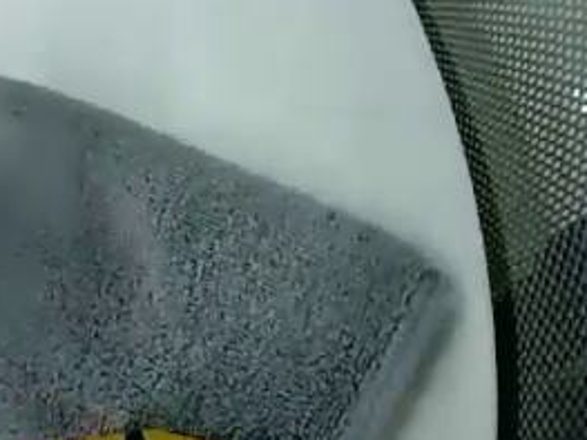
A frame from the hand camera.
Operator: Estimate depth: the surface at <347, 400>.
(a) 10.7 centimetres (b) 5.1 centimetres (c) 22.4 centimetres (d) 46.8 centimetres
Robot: a
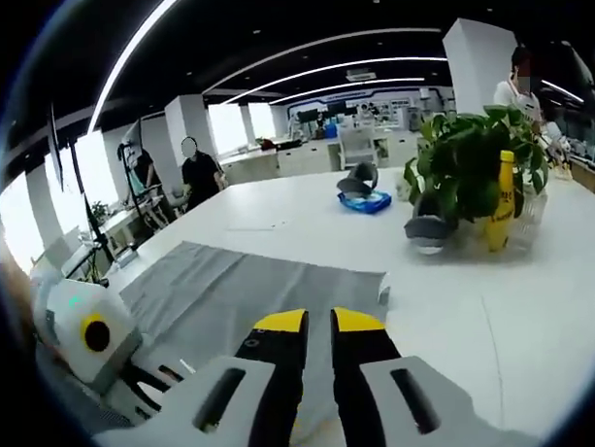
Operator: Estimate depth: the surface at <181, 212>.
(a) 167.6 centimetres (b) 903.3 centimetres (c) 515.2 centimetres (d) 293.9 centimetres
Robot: d
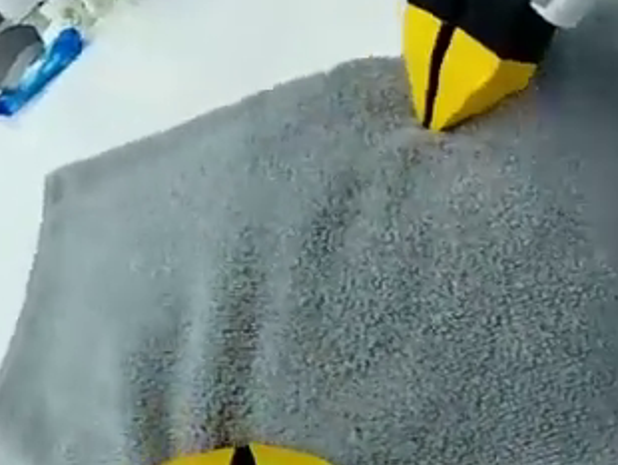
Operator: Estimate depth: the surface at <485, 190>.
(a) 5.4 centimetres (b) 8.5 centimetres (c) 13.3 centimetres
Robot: c
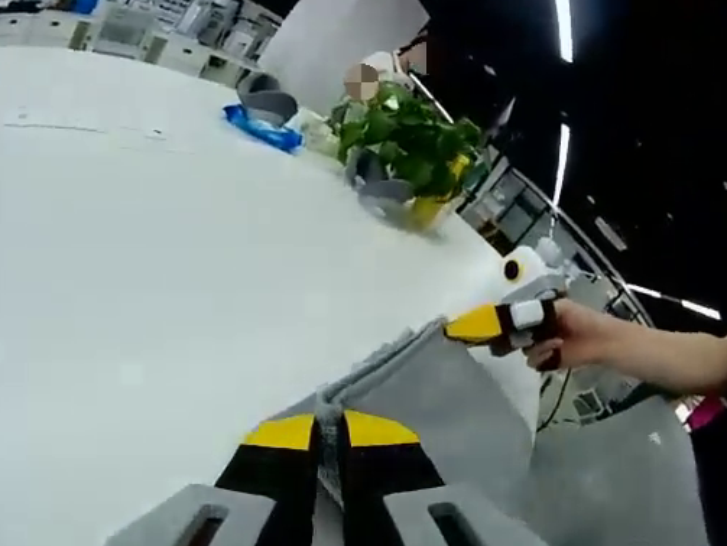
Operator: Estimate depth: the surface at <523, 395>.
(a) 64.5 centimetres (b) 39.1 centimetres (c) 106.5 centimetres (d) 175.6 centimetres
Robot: b
